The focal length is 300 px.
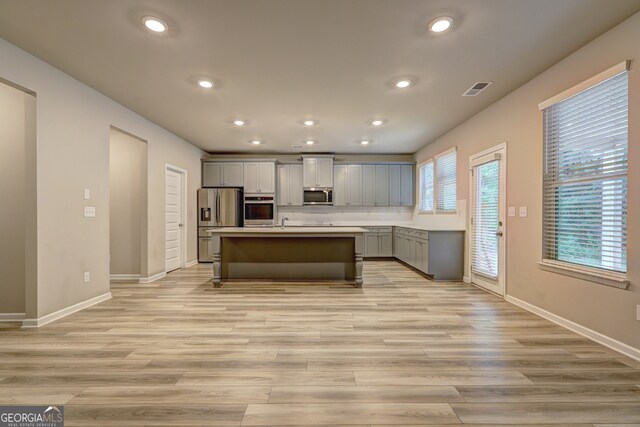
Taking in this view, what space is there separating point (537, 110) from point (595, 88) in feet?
2.28

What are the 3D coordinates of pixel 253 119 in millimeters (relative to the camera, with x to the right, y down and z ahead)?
(-1134, -1603, 5051)

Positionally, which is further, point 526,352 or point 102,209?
point 102,209

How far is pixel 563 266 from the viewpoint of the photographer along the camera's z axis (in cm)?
312

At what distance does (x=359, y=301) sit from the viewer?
13.4 ft

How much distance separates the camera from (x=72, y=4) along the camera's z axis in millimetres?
2271

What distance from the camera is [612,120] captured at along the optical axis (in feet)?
8.71

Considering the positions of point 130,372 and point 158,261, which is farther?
point 158,261

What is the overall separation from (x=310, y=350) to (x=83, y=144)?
376 cm

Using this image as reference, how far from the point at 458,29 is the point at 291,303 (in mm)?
3515

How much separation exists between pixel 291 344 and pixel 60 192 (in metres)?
3.15

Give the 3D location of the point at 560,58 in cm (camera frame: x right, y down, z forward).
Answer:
(254, -163, 312)

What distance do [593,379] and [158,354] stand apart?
11.0 feet

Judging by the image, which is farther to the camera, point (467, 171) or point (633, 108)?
point (467, 171)

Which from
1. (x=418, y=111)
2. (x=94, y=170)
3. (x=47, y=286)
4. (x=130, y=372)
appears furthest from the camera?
(x=418, y=111)

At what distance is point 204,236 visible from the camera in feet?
23.4

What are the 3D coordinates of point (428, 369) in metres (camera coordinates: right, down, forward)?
(0.83, 1.20, 2.27)

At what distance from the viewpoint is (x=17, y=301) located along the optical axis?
3291 mm

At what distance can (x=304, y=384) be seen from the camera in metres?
2.08

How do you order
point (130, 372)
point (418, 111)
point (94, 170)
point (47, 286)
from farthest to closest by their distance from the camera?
point (418, 111), point (94, 170), point (47, 286), point (130, 372)

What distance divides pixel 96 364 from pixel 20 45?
3.08 m

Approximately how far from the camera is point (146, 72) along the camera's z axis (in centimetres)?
337

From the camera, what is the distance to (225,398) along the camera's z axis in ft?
6.29
